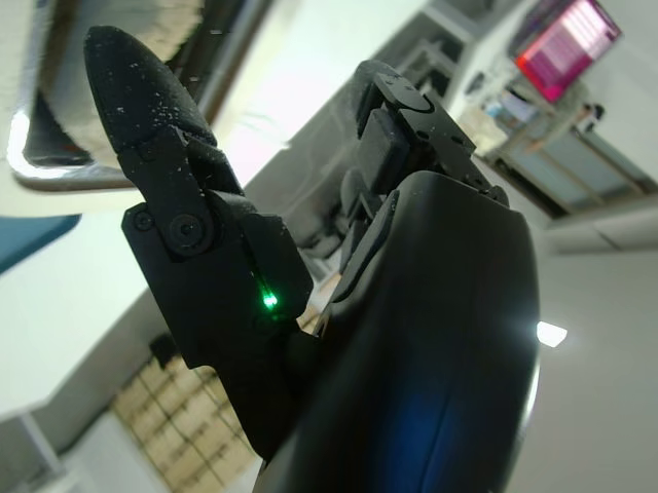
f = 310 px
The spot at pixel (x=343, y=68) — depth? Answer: about 52.1 centimetres
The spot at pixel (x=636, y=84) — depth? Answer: about 206.1 centimetres
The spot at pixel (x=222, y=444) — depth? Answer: about 295.9 centimetres
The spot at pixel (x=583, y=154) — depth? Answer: about 333.1 centimetres
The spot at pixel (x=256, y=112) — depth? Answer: about 45.7 centimetres
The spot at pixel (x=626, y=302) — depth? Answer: about 280.4 centimetres
